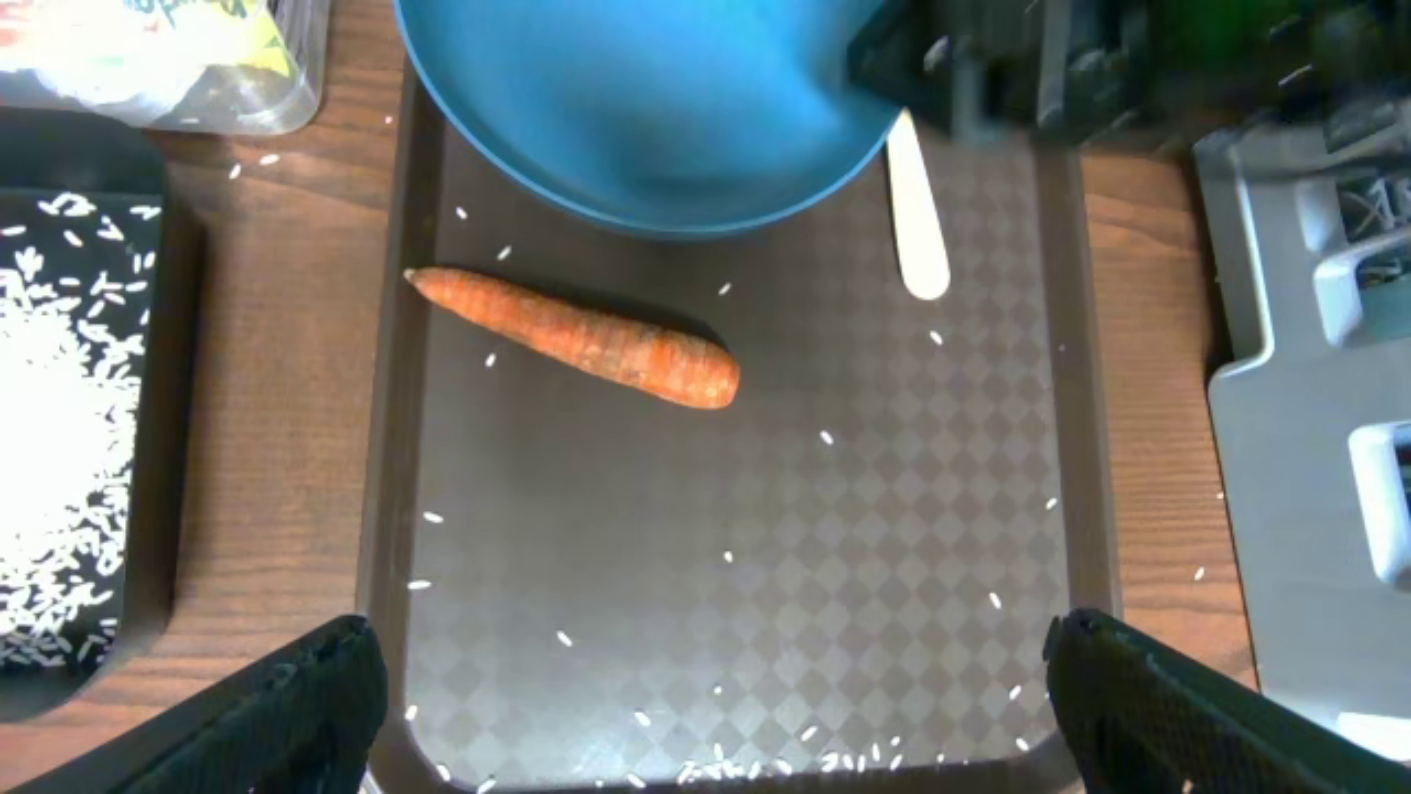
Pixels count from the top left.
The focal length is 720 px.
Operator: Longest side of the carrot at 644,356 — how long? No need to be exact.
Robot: approx. 13 centimetres
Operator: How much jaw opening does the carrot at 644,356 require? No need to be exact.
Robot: approx. 2 centimetres
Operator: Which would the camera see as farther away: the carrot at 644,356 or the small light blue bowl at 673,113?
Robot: the small light blue bowl
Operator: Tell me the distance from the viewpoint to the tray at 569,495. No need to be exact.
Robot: approx. 28 centimetres
